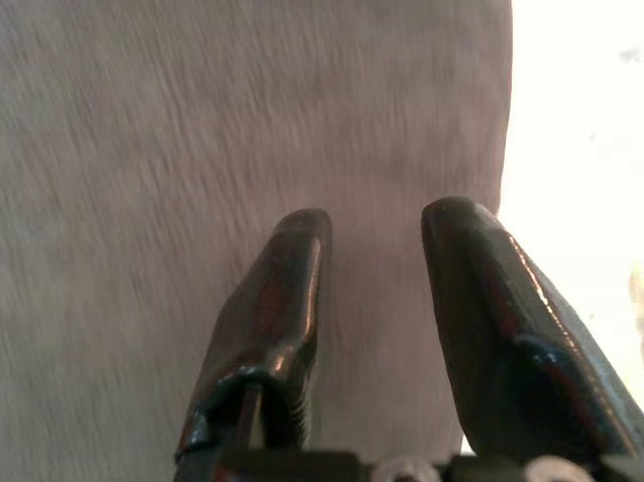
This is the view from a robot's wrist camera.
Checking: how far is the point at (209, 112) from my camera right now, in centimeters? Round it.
12 cm
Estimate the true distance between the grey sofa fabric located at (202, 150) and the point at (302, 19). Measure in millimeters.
52 mm
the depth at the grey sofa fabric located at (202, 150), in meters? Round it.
0.11 m
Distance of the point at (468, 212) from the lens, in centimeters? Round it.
8 cm
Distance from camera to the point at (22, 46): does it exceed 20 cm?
No
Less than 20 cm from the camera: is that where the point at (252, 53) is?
Yes
